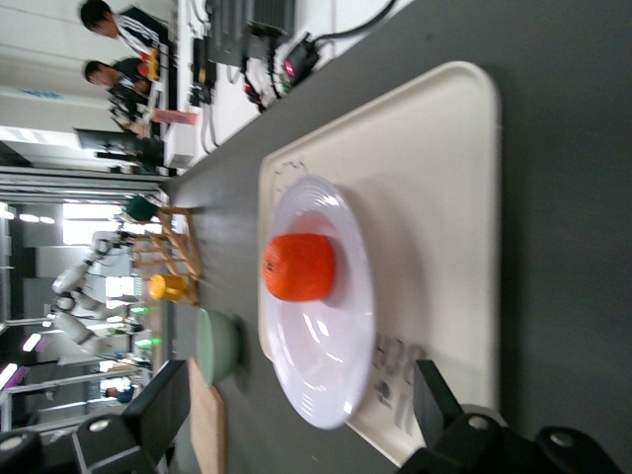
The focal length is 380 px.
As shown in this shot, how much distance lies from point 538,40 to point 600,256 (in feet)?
0.365

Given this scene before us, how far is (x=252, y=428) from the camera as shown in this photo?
0.611 m

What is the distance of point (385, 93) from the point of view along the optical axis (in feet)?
0.993

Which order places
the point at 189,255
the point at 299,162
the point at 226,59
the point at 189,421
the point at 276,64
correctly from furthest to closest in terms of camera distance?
1. the point at 189,421
2. the point at 189,255
3. the point at 226,59
4. the point at 276,64
5. the point at 299,162

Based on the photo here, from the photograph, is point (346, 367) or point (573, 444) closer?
point (573, 444)

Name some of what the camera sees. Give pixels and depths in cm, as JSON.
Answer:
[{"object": "orange", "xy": [297, 266], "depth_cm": 33.9}, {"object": "plate", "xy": [336, 366], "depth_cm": 35.8}, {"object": "tray", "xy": [434, 207], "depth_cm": 25.3}]

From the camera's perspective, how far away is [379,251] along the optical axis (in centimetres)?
30.8

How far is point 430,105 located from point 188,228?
0.972 m

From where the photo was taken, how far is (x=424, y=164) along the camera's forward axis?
10.28 inches

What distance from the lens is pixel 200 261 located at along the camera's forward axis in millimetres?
991

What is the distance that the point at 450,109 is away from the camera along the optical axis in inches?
9.41

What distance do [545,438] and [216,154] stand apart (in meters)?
0.826

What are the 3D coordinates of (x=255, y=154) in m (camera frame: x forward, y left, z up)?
(0.595, 0.100, 0.130)

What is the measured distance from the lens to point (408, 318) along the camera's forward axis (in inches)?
10.88

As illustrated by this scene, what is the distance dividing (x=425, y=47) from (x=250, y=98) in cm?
35.9

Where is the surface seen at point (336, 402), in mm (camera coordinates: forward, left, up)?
(316, -14, -136)

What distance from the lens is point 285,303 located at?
45.8 centimetres
